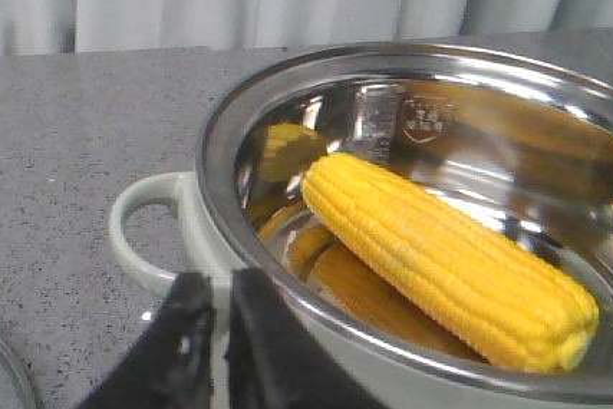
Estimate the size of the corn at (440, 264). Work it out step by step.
Physical span ~ 15.5 cm
Edges: (304, 179), (583, 353)
Apparent span = sqrt((583 - 304)**2 + (353 - 179)**2) = 329 px
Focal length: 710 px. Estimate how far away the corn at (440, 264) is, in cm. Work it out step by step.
Distance = focal length * physical span / apparent span = 710 * 15.5 / 329 = 33.4 cm
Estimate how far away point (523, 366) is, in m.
0.289
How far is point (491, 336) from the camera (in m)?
0.302
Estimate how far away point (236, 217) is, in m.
0.267
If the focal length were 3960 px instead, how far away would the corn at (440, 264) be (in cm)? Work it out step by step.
Distance = focal length * physical span / apparent span = 3960 * 15.5 / 329 = 186.6 cm
